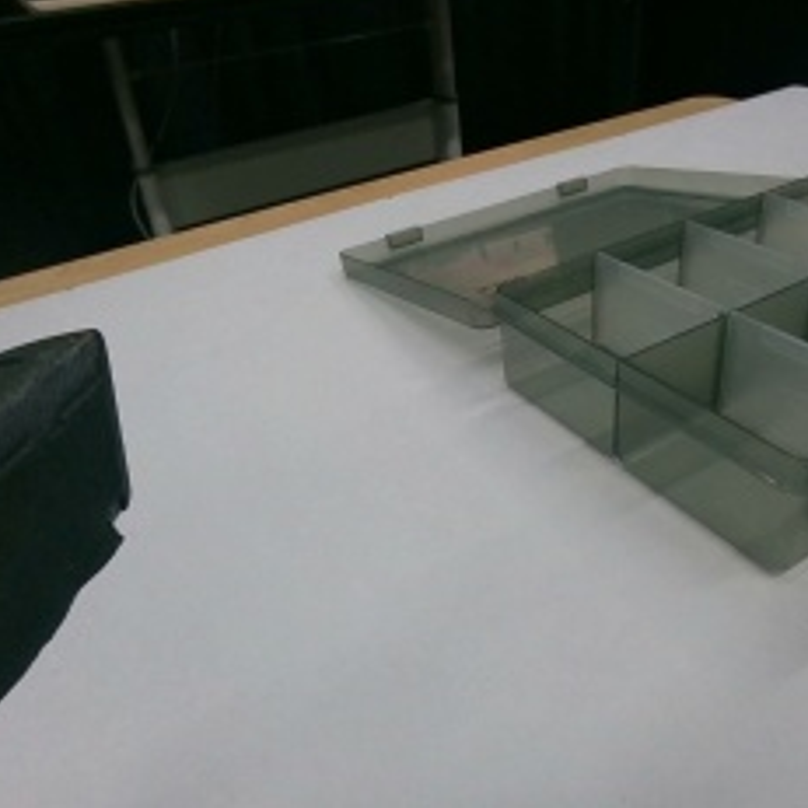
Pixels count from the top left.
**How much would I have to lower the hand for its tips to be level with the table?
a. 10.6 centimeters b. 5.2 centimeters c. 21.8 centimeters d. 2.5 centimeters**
a. 10.6 centimeters

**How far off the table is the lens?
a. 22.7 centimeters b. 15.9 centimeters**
b. 15.9 centimeters

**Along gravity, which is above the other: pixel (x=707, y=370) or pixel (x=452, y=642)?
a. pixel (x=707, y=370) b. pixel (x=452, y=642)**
a. pixel (x=707, y=370)

